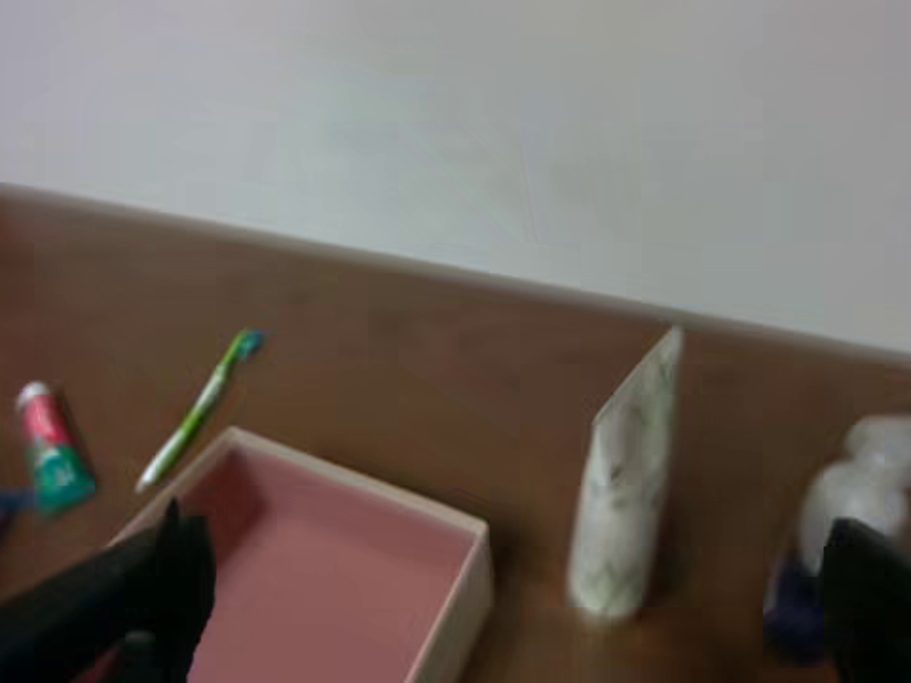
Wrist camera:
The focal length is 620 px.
The Euclidean distance from the gripper fingertips to the small bottle at (x=896, y=444) is 10.9 inches.
